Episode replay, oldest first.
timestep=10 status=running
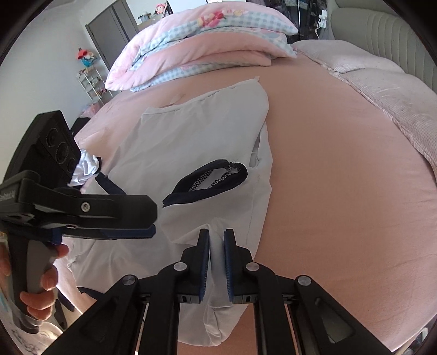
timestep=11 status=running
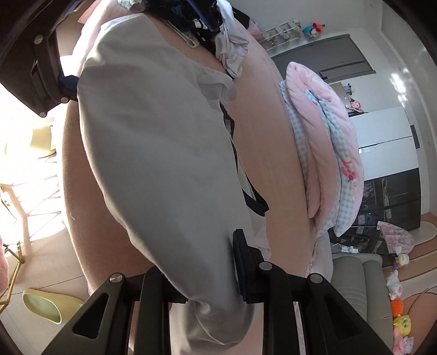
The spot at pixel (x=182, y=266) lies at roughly 69 mm from the camera.
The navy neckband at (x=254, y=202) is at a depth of 213 mm.
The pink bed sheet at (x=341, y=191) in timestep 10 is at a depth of 163 mm.
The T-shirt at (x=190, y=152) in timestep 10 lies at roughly 247 mm from the camera.
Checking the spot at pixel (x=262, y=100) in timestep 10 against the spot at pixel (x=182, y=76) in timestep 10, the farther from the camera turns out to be the spot at pixel (x=182, y=76) in timestep 10.
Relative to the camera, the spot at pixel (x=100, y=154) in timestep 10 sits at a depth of 452 mm.
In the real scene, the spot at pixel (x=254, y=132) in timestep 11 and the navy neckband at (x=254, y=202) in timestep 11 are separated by 228 mm, point to point.
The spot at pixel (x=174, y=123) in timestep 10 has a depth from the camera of 360 mm.
